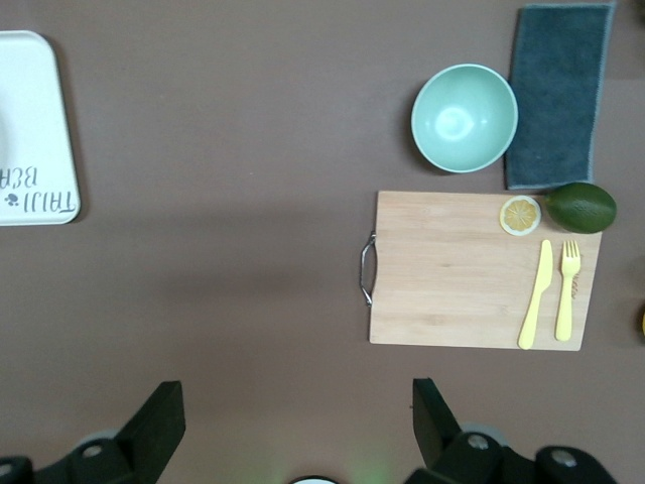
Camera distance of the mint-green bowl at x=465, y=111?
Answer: Depth: 0.532m.
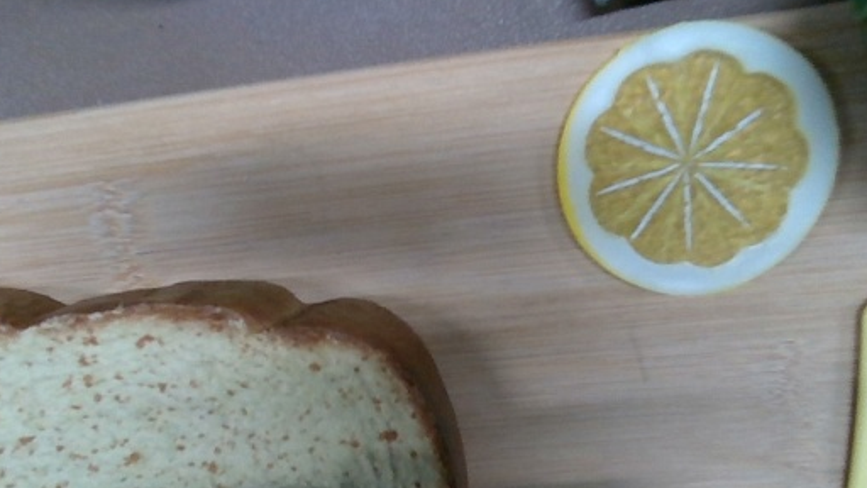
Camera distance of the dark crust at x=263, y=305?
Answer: Depth: 0.154m.
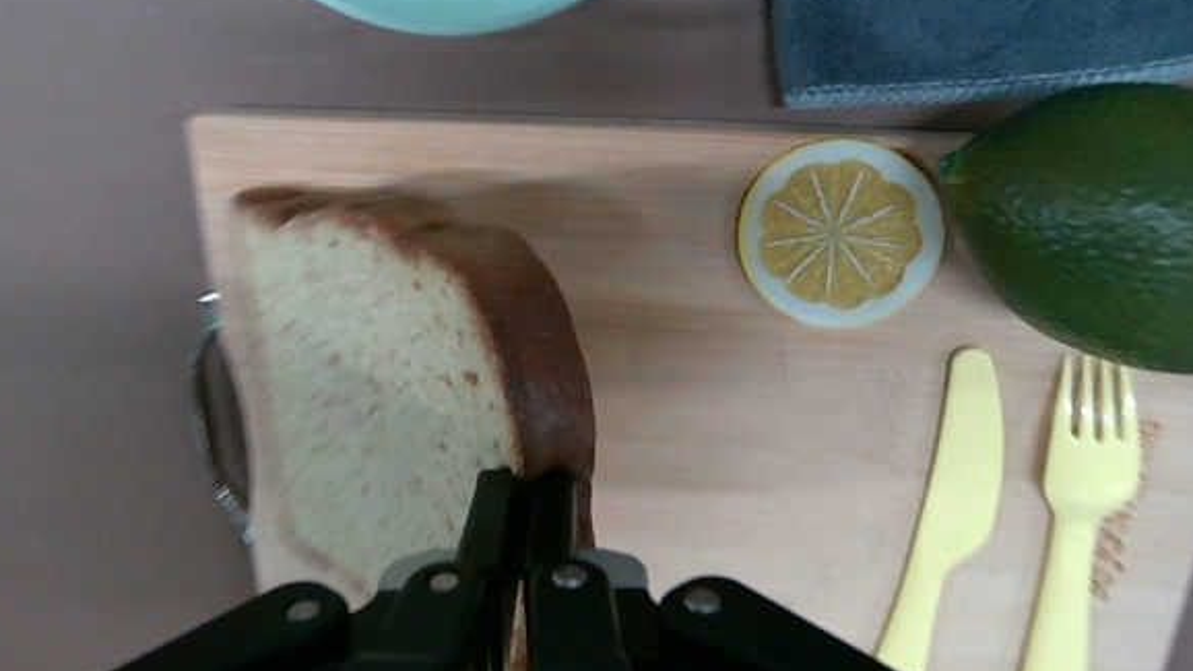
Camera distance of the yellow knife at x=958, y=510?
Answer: Depth: 0.257m.
